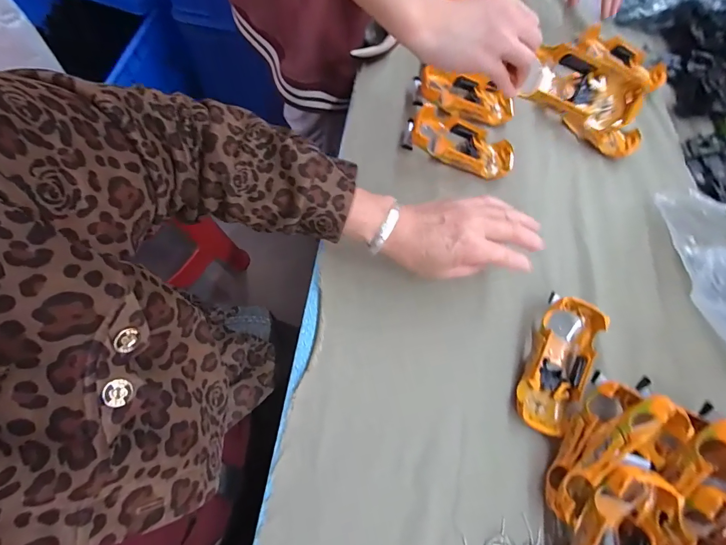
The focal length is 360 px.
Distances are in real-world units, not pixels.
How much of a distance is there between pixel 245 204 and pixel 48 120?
5.65 inches

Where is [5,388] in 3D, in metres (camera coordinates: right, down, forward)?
(-0.152, 0.049, 0.154)

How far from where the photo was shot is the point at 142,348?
215 millimetres

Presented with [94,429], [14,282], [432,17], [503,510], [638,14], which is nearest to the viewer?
[14,282]

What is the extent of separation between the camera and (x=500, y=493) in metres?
0.326

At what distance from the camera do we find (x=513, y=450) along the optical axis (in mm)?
337

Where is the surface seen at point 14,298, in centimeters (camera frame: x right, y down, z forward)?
(-15.2, 1.1, 15.8)

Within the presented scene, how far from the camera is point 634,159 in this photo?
0.484 metres

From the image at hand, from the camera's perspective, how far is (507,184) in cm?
45.3

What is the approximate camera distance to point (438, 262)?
322 millimetres

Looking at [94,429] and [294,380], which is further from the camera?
[294,380]

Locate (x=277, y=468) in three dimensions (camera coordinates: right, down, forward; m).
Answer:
(-0.075, 0.174, 0.322)

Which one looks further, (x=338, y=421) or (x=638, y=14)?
(x=638, y=14)

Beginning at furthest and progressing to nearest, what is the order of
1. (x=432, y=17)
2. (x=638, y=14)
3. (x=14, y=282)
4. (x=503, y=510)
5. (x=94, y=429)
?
(x=638, y=14), (x=503, y=510), (x=432, y=17), (x=94, y=429), (x=14, y=282)

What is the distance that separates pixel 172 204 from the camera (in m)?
0.287

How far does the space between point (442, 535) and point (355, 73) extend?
1.780 feet

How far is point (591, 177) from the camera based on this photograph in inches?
18.49

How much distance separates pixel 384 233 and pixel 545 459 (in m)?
0.259

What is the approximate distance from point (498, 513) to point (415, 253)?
242 mm

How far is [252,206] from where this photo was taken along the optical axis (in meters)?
0.316

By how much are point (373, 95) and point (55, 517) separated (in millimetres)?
533

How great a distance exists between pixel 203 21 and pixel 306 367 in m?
1.112
